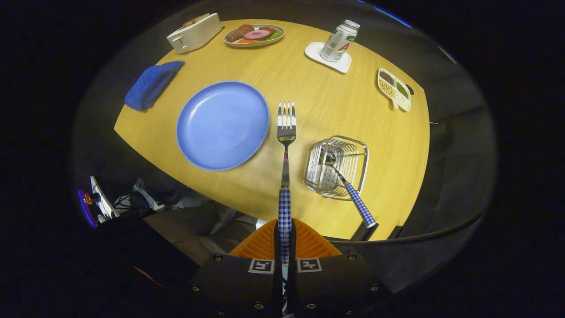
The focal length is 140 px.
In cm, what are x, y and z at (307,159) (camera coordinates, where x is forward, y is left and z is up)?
(29.0, -4.3, 1.3)

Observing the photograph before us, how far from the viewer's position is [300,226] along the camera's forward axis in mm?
122

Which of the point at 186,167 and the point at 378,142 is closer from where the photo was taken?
the point at 186,167

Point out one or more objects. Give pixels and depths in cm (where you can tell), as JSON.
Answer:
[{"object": "wire cutlery holder", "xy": [338, 164]}, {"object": "bare blue plate", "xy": [223, 125], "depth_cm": 27.5}]

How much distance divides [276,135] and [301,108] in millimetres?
90

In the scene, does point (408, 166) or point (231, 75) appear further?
point (408, 166)

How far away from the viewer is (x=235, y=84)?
0.867 ft

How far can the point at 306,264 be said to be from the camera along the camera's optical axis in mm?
62

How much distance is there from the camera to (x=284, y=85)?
11.37 inches

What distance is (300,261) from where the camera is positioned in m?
0.065

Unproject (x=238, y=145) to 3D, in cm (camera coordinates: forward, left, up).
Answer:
(27.7, 9.6, 4.3)

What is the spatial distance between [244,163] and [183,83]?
332 mm

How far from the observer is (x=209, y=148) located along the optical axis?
270 millimetres

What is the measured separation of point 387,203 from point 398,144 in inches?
7.47

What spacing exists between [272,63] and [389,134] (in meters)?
0.377

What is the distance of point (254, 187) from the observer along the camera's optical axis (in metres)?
0.288

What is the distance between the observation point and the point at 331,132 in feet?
0.978
